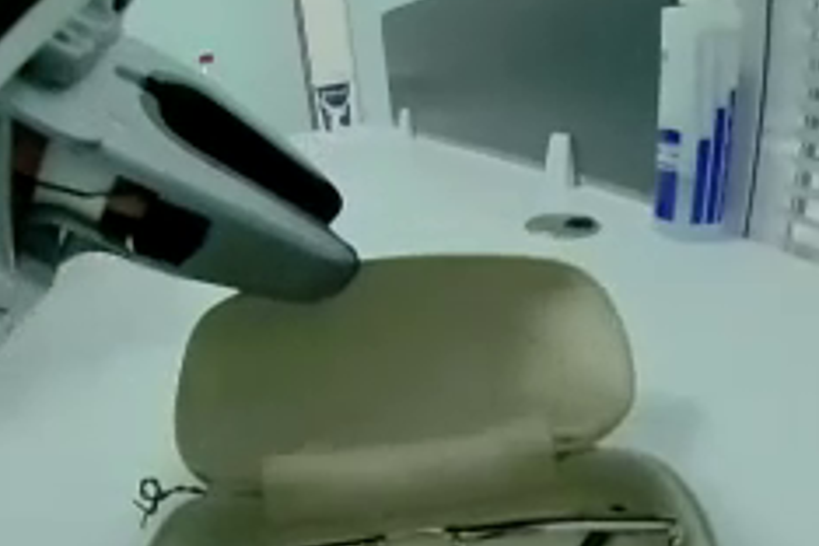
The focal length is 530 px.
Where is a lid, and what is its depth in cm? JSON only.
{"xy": [432, 344], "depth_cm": 19.4}
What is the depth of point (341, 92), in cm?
110.4
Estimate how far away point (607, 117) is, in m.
0.507
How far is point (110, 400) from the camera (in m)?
0.280
